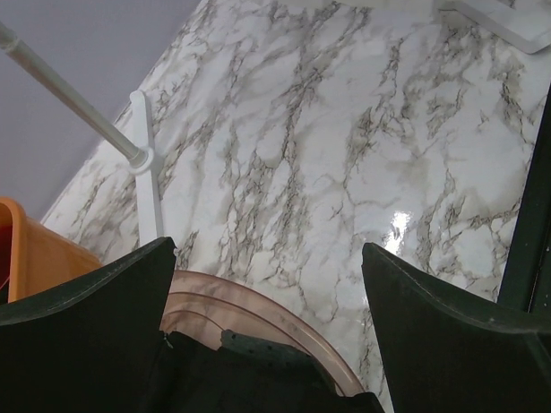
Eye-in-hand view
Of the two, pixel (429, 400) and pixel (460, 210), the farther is pixel (460, 210).
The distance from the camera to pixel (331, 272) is 16.4 in.
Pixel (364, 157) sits 18.7 in from the camera.
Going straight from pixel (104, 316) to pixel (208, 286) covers 10.1 in.
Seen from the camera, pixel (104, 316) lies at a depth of 3.8 in.
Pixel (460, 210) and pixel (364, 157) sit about 5.5 in from each other.
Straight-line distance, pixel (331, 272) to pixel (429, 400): 13.3 in.
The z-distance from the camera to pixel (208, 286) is 13.6 in.
